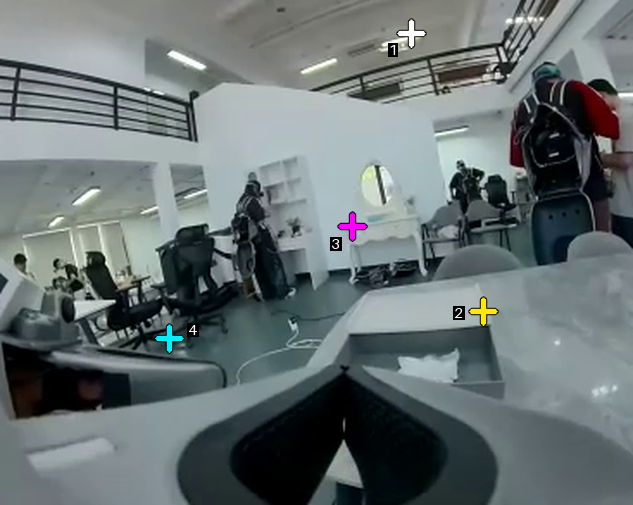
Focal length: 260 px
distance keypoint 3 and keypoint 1 6.48 m
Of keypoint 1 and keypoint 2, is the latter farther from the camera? Nope
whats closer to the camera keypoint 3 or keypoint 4 Keypoint 4
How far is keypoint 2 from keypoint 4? 3.11 m
